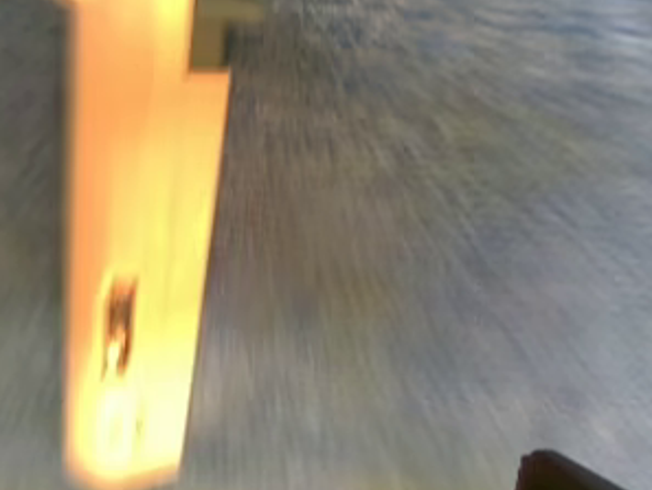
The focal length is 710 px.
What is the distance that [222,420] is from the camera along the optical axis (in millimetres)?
193

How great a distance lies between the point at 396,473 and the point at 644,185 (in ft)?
0.31

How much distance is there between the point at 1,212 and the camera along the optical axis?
0.17 metres

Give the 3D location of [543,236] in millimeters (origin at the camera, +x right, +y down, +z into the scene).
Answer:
(49, -2, 180)

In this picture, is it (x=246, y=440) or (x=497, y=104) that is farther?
(x=246, y=440)

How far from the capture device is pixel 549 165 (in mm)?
174

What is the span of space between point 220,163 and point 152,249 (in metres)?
0.03

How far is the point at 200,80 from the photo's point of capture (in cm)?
14.8

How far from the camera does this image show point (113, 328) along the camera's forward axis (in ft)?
0.52

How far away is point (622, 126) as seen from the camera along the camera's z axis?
6.76 inches

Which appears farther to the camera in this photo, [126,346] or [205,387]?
[205,387]

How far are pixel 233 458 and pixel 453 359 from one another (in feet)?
0.21

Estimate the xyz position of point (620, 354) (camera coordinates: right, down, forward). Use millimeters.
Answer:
(70, 27, 194)

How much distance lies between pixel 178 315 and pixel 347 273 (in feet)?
0.14

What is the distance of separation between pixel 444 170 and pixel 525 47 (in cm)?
3.1

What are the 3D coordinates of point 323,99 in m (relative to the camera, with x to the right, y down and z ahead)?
(-0.001, -0.033, 0.164)

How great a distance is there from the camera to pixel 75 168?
0.487 feet

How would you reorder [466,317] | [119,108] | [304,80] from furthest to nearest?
[466,317]
[304,80]
[119,108]

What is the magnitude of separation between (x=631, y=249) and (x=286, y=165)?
0.08m

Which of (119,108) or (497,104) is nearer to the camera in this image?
(119,108)

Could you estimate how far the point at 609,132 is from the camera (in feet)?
0.56

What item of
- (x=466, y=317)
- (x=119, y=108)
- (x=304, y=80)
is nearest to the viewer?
(x=119, y=108)

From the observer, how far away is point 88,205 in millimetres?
150
